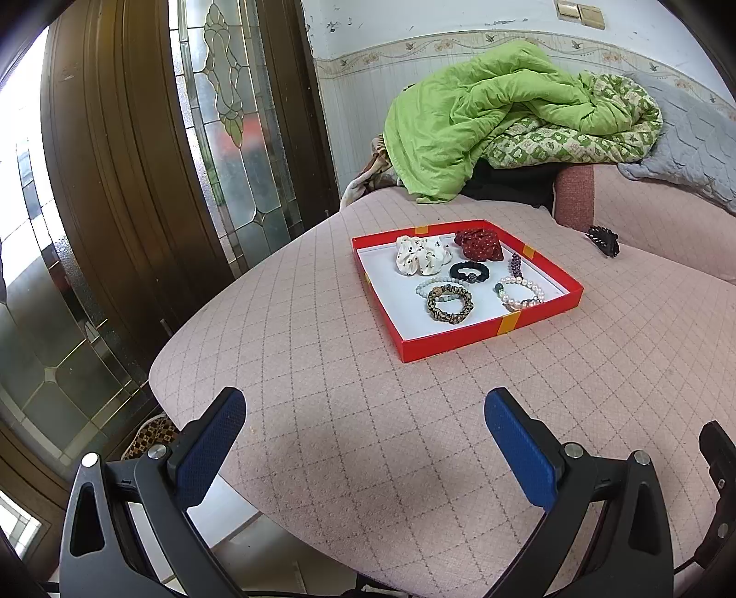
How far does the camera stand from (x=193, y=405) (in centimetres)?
27.5

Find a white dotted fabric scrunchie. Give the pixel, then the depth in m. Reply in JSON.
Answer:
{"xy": [419, 254], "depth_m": 0.371}

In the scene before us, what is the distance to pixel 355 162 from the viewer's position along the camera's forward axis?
112.9 cm

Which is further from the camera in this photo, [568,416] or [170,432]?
[170,432]

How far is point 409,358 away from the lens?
0.272 metres

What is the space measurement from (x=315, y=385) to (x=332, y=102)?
1.145 meters

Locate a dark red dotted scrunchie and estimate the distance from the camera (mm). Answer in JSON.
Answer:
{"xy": [479, 244], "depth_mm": 397}

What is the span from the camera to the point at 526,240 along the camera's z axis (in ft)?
1.558

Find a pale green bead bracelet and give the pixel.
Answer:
(430,286)

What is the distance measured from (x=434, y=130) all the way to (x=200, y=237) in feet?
2.329

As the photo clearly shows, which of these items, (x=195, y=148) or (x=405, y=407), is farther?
(x=195, y=148)

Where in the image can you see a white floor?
[218, 515]

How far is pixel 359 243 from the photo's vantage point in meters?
0.470

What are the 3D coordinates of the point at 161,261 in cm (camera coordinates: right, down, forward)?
(-55.7, -12.6, 61.7)

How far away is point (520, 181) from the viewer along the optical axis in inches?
23.52

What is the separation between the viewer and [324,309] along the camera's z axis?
0.367 metres

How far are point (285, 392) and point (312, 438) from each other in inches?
2.44

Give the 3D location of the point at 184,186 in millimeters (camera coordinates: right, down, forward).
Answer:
(-502, -338, 616)

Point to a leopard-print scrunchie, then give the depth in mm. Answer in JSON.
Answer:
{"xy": [450, 304], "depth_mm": 334}

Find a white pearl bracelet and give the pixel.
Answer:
(522, 292)

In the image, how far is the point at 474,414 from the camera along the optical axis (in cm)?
21.6

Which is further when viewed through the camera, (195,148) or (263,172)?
(263,172)

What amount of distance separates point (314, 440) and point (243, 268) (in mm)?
798
